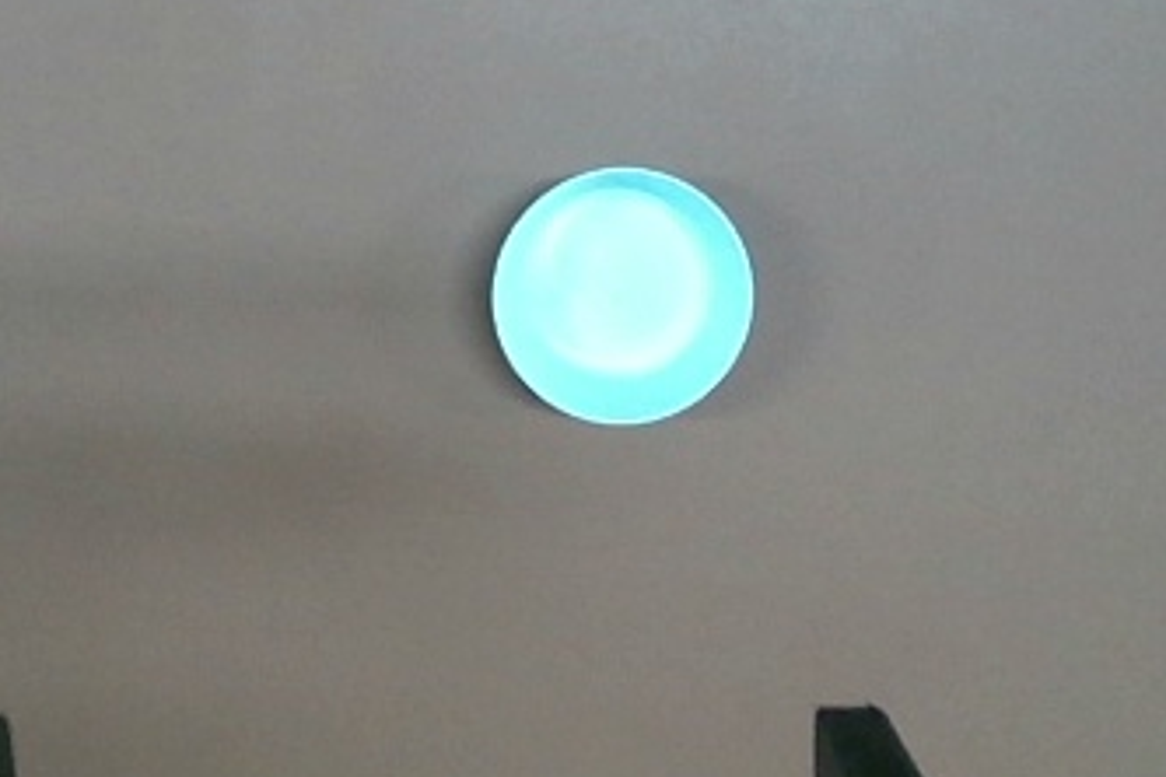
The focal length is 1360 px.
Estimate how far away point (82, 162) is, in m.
0.662
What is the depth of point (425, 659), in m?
0.694
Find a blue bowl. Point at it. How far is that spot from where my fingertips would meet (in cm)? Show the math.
Where the fingertips would meet: at (416, 733), depth ≈ 16.4 cm
Blue bowl: at (621, 299), depth ≈ 65.2 cm
Ahead = object depth − fingertip depth = 65.2 − 16.4 = 48.8 cm
Right of the fingertips ≈ 6.6 cm
Down from the fingertips ≈ -3.1 cm
Distance = √(ahead² + right² + down²) = √(48.8² + 6.6² + (-3.1)²) = 49.3 cm
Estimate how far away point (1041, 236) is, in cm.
66.0
